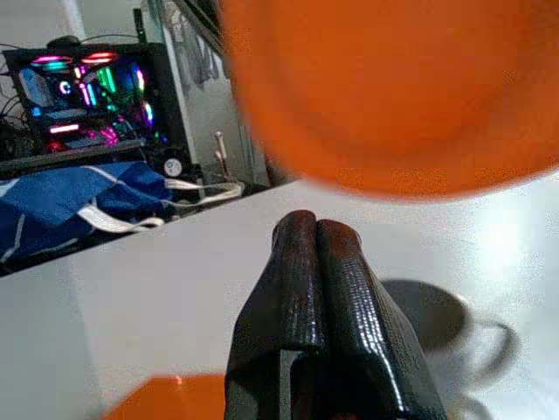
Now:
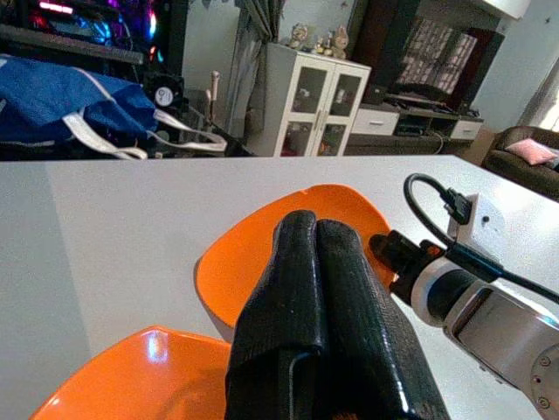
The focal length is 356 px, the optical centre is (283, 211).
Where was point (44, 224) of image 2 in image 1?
[62, 311]
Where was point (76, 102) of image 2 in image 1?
[86, 194]
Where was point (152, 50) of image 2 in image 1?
[156, 135]
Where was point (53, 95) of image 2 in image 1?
[63, 194]
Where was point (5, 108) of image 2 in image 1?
[25, 222]
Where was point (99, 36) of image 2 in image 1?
[107, 140]
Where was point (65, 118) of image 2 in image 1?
[79, 212]
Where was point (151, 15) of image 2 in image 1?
[145, 105]
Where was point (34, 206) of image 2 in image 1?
[52, 297]
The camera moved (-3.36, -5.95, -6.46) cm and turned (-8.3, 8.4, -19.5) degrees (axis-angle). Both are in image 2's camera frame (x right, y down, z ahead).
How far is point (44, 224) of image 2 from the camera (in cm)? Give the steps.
Match in image 1: (62, 311)
Lens distortion: small
With the camera's turn undone = (62, 311) rotated by (8.3, -8.4, 19.5) degrees = (-28, 171)
Shift in x = -28 - 44 = -72 px
Pixels from centre = -28 - 283 = -311 px
Depth = (focal length · move right - pixels from centre · move ahead) / shift = (356 · (-3.36) - (-311) · (-6.46)) / (-72) = (-1196.16 - 2009.06) / (-72) = -3205.22 / (-72) = 44.5 cm
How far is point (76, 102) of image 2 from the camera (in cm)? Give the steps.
Match in image 1: (86, 194)
Lens distortion: small
With the camera's turn undone = (86, 194) rotated by (8.3, -8.4, 19.5) degrees = (33, 54)
Shift in y = 54 - 102 = -48 px
Pixels from centre = 54 - 211 = -157 px
Depth = (focal length · move down - pixels from centre · move ahead) / shift = (356 · (-5.95) - (-157) · (-6.46)) / (-48) = (-2118.2 - 1014.22) / (-48) = -3132.42 / (-48) = 65.3 cm
